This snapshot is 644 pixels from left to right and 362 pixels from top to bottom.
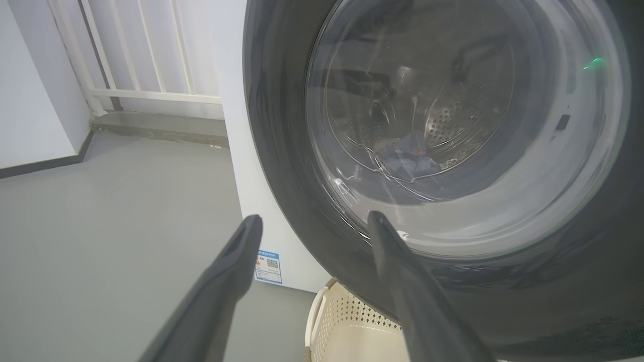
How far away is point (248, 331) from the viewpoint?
0.530 m

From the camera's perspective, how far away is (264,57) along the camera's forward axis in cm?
30.0

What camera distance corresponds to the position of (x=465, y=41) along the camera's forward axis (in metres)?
0.317
